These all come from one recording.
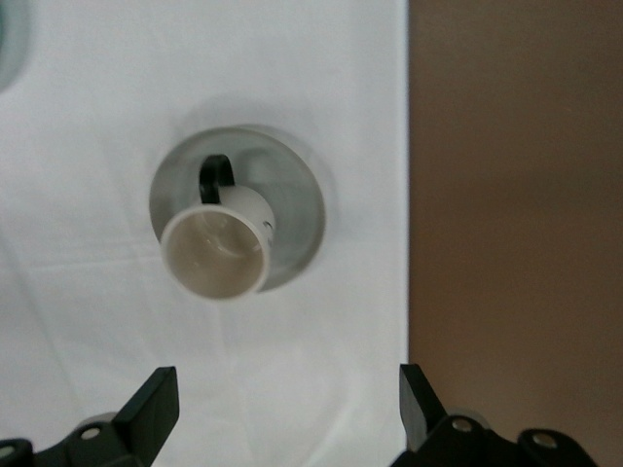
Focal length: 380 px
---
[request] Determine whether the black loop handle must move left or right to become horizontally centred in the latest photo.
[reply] Right
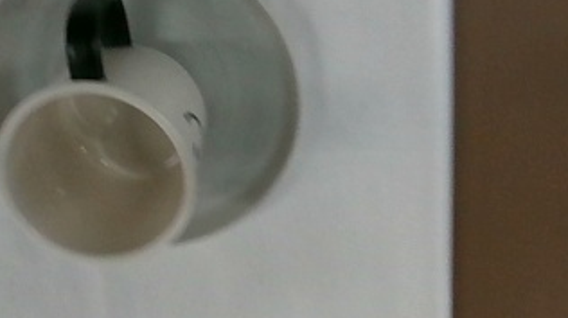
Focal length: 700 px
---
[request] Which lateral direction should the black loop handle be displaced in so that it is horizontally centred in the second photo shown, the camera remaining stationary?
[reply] Right
